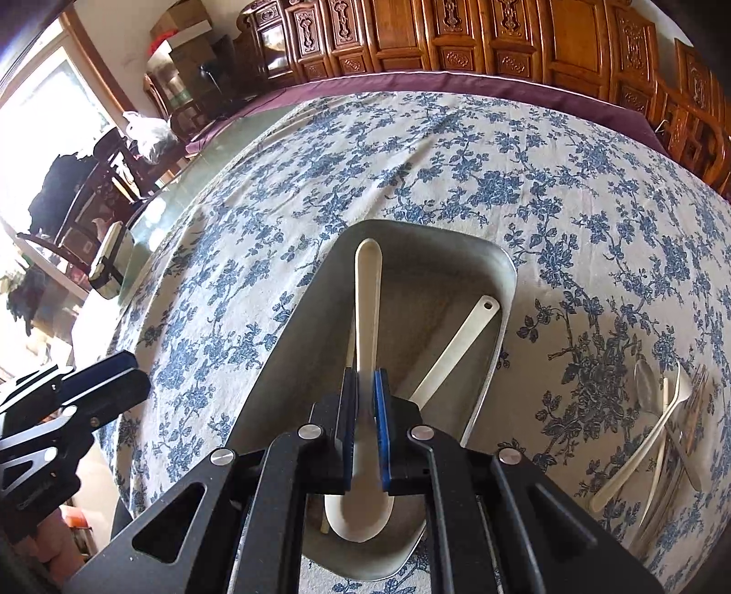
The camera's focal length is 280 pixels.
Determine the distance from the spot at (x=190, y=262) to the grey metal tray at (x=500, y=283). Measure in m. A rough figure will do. 0.37
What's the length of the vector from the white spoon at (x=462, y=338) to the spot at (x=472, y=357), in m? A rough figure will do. 0.02
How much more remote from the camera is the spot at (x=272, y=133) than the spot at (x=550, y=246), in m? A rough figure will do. 0.27
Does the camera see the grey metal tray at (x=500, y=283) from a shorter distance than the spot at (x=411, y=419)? No.
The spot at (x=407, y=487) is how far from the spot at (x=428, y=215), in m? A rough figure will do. 0.24
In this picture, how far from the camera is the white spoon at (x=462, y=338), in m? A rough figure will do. 0.17
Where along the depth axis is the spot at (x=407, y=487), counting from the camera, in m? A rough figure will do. 0.07
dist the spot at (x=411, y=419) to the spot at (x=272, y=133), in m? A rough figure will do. 0.59
